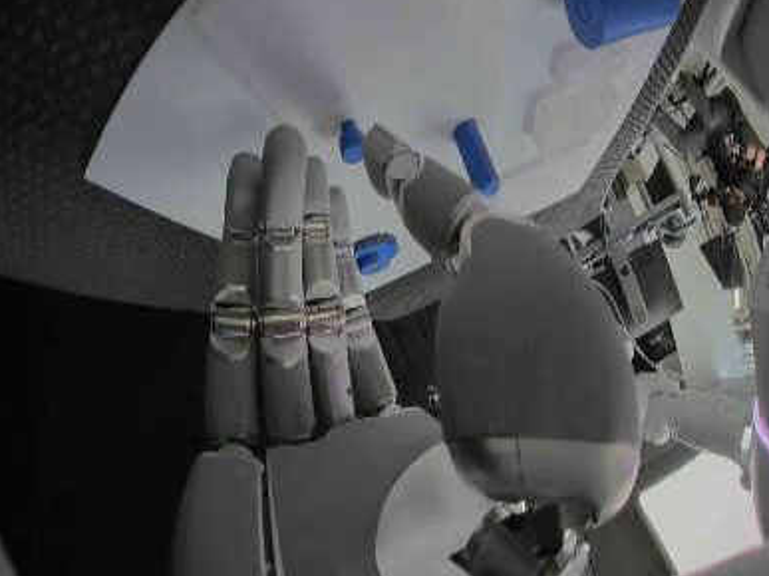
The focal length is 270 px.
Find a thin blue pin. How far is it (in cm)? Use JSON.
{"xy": [477, 159], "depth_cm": 14.4}
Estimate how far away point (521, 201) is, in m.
0.32
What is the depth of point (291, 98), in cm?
10.5
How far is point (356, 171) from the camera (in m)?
0.17
